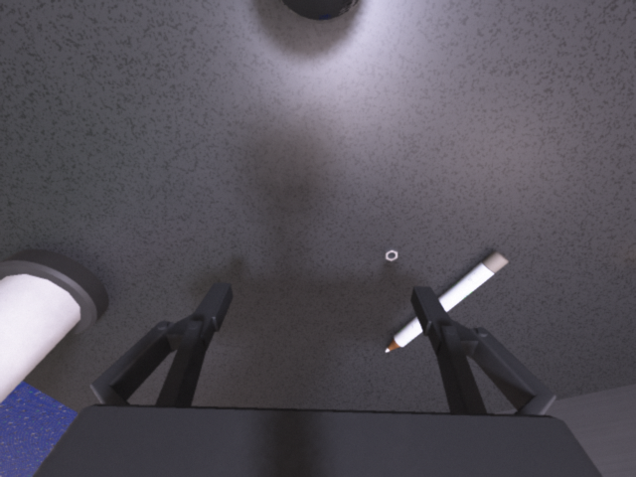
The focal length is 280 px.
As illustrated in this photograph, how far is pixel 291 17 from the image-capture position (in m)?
0.158

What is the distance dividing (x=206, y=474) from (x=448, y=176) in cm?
21.1

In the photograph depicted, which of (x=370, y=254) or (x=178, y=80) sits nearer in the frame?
(x=178, y=80)

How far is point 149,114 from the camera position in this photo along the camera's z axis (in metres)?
0.186

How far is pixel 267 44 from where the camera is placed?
165 mm

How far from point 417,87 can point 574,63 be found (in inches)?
3.63

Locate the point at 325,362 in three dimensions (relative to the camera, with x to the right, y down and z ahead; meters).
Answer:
(0.009, 0.142, 0.320)

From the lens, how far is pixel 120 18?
0.159 m

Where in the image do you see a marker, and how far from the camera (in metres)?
[454, 295], 0.249 metres

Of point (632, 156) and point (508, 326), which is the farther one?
point (508, 326)

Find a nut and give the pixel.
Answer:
(391, 256)

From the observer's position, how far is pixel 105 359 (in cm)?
32.3

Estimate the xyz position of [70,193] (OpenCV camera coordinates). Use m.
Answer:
(-0.191, -0.035, 0.216)

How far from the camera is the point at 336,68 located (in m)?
0.170

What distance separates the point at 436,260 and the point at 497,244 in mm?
50

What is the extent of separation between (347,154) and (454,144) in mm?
74

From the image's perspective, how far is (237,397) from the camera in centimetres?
36.0

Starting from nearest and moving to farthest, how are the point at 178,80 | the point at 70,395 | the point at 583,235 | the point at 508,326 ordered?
the point at 178,80
the point at 583,235
the point at 508,326
the point at 70,395

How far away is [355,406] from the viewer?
368 millimetres
